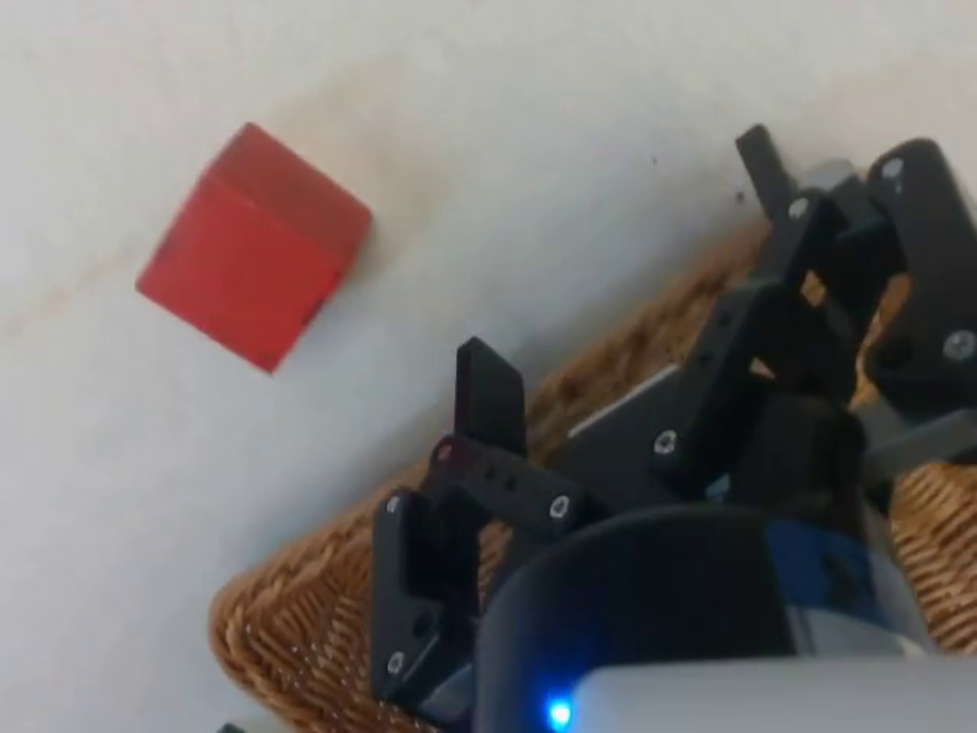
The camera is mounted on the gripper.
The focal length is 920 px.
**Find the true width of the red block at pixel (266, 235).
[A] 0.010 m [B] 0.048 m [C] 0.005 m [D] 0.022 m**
[B]

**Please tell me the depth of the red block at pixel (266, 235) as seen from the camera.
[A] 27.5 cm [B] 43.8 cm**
[A]

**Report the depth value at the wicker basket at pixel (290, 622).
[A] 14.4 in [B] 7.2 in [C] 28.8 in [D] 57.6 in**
[A]

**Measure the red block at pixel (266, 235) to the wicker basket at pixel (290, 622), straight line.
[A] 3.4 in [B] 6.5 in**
[B]

